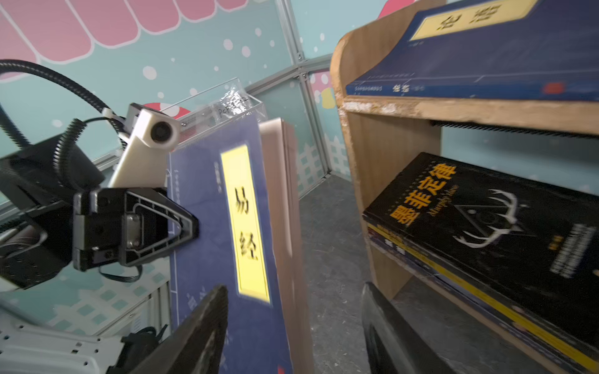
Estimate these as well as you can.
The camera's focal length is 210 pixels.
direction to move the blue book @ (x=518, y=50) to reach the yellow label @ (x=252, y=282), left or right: left
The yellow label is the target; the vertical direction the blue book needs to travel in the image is down.
